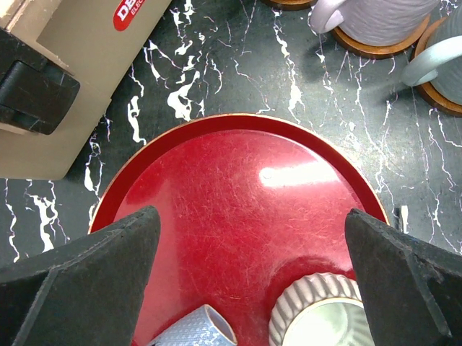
- After spinning the image a half circle, would the dark brown coaster at pixel x=434, y=99 lie left or right of centre?
- left
- Suppose a robot must pull the dark brown coaster at pixel x=434, y=99, not push it, so it lines up with the image centre. Which side of the dark brown coaster at pixel x=434, y=99 should the gripper hold, right or left?
- left
- Would shifting the gripper slightly rightward, as seen by the camera, bring it nearer to the cream mug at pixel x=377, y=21?
- yes
- Relative to the cream mug, does the gripper go away from or toward it when sliding slightly left in the camera's view?
- away from
